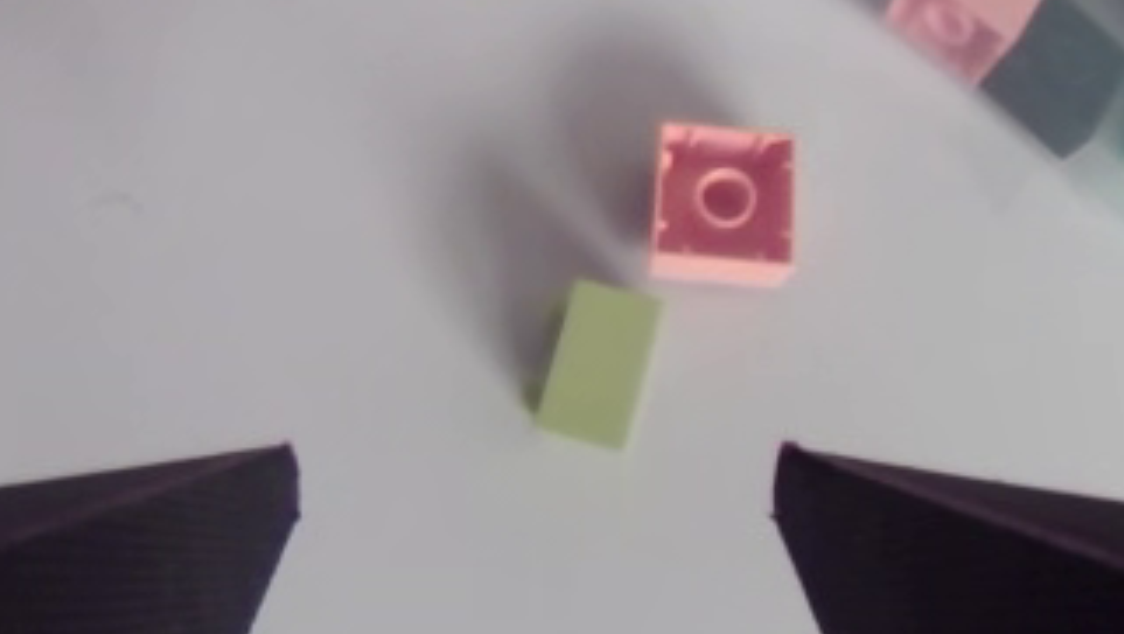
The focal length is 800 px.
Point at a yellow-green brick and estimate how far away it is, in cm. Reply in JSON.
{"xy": [597, 359], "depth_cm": 15.4}
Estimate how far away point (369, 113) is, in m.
0.207
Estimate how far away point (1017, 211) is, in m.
0.185
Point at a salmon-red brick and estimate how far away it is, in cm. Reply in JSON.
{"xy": [719, 197], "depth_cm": 17.4}
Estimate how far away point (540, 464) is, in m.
0.181
